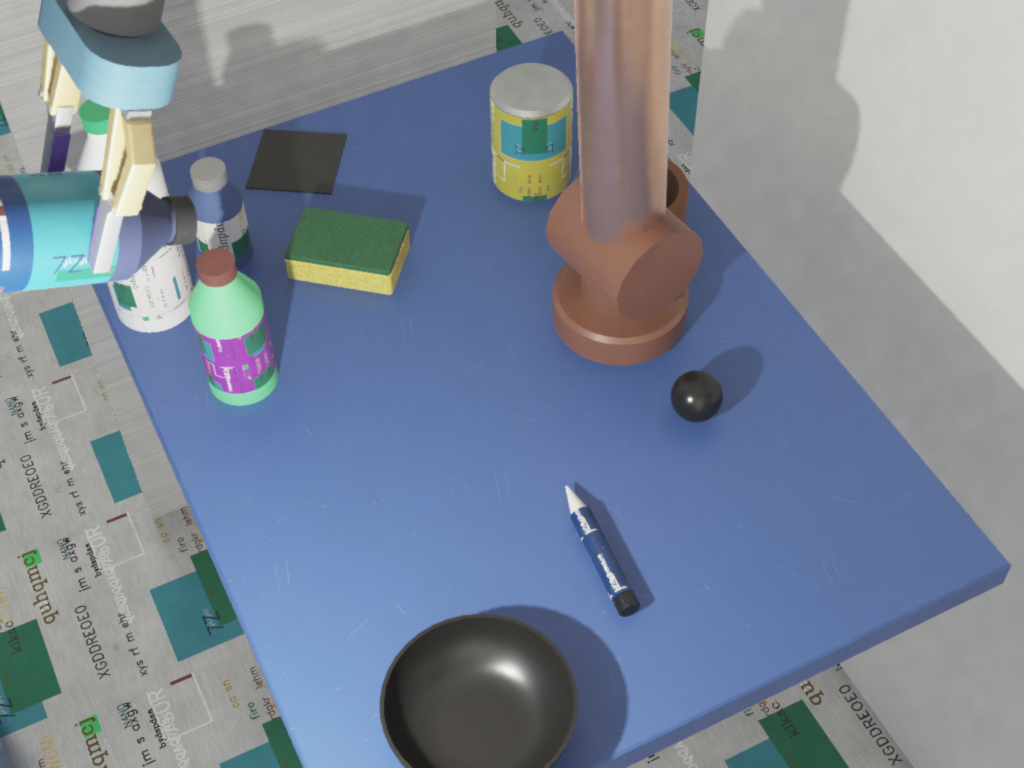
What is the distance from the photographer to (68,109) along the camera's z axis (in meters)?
0.844

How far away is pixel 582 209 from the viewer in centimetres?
117.4

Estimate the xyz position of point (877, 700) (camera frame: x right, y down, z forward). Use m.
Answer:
(0.467, 0.404, 1.883)

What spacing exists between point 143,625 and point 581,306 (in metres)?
1.014

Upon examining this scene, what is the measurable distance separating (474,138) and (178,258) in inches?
13.22

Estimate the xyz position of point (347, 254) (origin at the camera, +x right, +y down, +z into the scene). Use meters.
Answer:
(-0.144, -0.114, 1.295)

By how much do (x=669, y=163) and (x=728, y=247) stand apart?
0.306 ft

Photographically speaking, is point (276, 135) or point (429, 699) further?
point (276, 135)

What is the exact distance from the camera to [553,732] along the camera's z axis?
1.026 metres

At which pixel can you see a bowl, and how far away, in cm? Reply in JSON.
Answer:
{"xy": [479, 696], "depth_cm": 105.6}

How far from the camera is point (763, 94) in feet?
5.214

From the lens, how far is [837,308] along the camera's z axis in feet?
5.286

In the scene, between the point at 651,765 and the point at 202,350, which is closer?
the point at 202,350

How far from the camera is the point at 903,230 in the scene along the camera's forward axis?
1438mm

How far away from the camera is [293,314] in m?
1.294

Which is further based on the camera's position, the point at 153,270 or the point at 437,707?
the point at 153,270

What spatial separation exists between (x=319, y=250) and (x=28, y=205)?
494 mm

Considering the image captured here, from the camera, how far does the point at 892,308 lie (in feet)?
4.948

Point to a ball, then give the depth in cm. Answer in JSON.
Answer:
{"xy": [696, 396], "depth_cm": 118.2}
